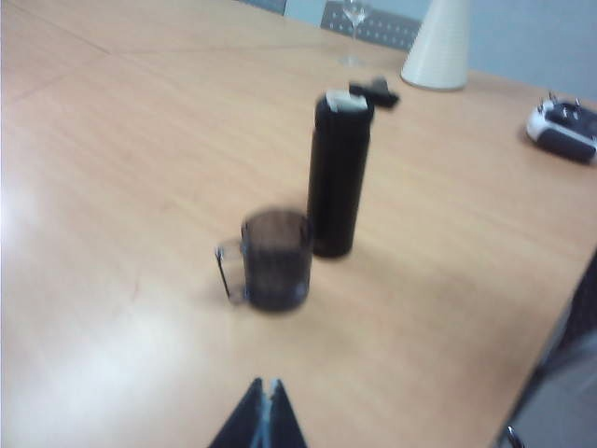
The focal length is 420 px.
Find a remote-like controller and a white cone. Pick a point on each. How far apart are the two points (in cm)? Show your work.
Remote-like controller: at (562, 130), depth ≈ 78.2 cm
White cone: at (437, 45), depth ≈ 100.3 cm
Offset in the image plane ≈ 29.7 cm
Depth offset = 100.3 - 78.2 = 22.1 cm
Total distance = √(offset in the image plane² + depth offset²) = √(29.7² + 22.1²) = 37.0 cm
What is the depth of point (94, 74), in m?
1.007
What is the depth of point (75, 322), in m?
0.447
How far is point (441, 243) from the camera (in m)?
0.579
